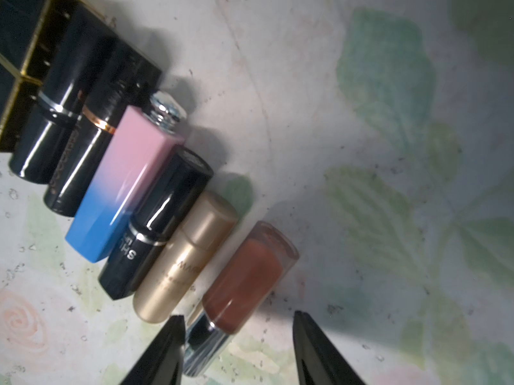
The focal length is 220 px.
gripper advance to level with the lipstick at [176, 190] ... 18 mm
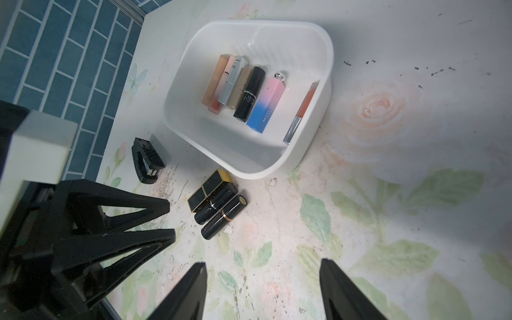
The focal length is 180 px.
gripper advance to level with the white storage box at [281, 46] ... 210 mm
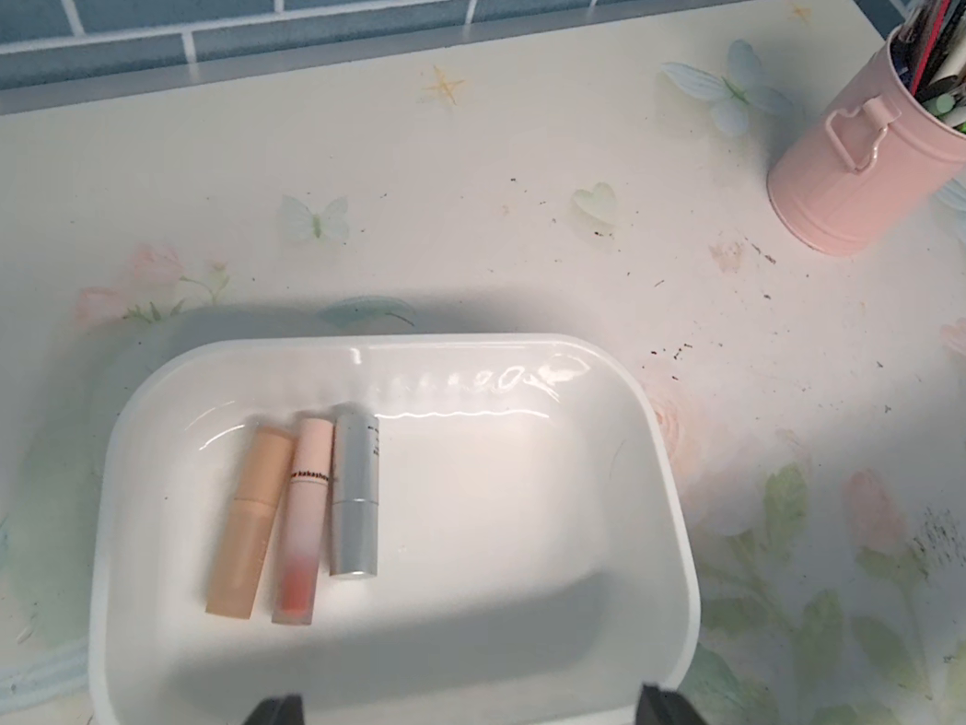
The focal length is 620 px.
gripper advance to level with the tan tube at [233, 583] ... 145 mm
